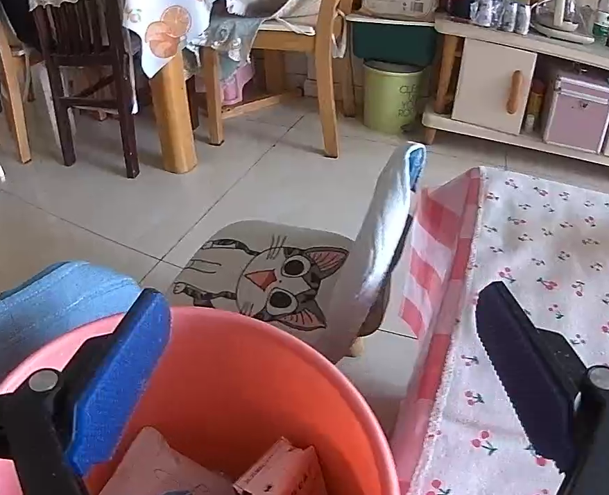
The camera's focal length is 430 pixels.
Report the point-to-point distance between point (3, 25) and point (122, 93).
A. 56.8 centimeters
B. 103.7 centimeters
A

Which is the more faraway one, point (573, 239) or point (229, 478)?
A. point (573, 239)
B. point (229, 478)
A

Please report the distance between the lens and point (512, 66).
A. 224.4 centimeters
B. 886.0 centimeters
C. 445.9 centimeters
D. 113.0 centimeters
D

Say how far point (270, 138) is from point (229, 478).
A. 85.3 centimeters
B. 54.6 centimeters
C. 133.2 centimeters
C

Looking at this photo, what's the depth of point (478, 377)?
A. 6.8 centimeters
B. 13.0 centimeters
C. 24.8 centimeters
C

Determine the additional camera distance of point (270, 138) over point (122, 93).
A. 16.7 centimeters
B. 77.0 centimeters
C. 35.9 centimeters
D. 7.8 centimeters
C

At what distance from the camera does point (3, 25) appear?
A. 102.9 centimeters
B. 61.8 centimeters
A

